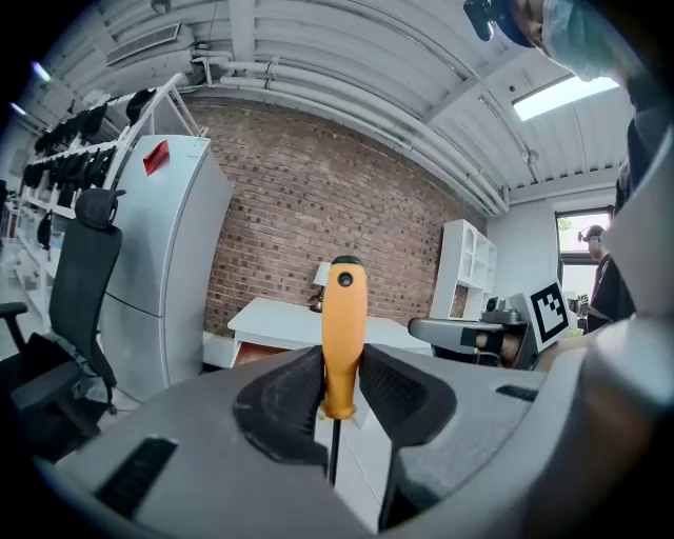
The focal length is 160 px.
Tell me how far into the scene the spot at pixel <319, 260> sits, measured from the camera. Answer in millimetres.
1304 mm
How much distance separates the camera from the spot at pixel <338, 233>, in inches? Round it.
53 in
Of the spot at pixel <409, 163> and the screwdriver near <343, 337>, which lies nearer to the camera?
The screwdriver near <343, 337>
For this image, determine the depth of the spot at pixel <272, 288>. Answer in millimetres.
1194 mm
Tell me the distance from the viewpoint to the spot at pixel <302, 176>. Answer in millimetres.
1235 mm
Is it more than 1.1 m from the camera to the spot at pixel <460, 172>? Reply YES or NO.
YES
